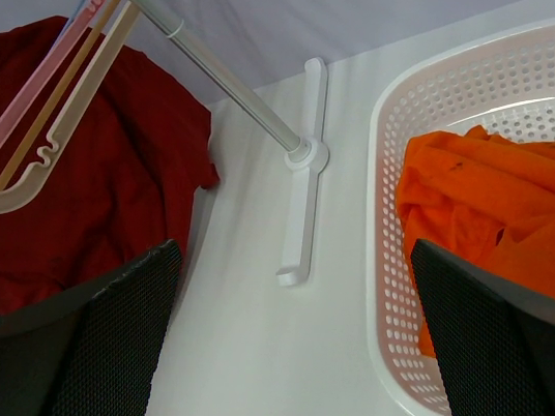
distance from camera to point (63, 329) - 3 inches.
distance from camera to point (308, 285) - 19 inches.
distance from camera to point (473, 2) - 20 inches.
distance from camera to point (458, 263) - 4 inches.
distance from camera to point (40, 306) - 4 inches.
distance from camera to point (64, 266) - 23 inches.
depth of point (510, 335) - 3 inches.
